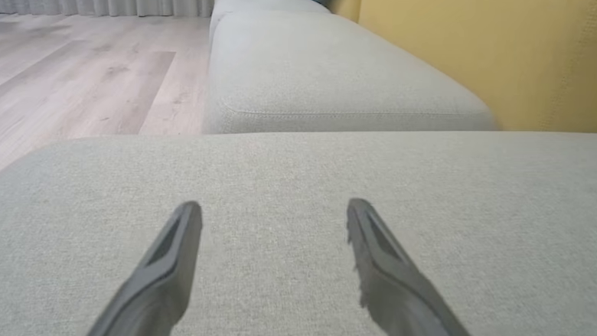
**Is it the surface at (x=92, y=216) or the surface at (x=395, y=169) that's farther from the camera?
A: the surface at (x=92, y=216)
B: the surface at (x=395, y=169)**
B

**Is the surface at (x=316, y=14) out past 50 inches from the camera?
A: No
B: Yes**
B

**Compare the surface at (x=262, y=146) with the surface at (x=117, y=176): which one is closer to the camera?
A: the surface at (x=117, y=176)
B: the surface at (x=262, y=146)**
A

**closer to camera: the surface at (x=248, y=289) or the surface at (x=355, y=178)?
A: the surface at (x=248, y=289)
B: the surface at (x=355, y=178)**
A

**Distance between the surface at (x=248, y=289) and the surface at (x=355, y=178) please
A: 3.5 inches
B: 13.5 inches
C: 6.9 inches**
C

